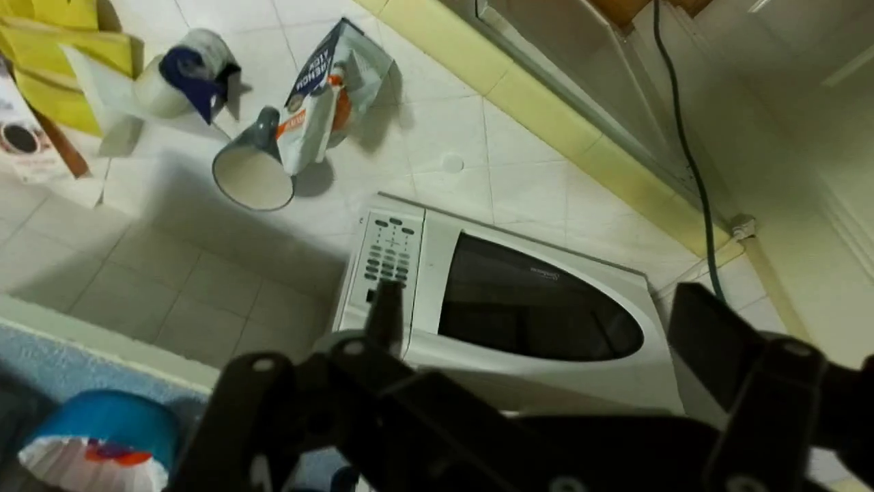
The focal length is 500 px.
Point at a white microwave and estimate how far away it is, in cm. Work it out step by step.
Position in the image: (532, 318)
Edges: (345, 271), (673, 372)
Span in the image = sqrt((673 - 345)**2 + (372 - 271)**2) = 343 px
Physical span ~ 46.4 cm
Depth = focal length * physical span / span in the image = 500 * 46.4 / 343 = 67.6 cm
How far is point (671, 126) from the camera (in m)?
1.015
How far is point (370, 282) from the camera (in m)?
0.596
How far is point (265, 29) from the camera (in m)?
0.565
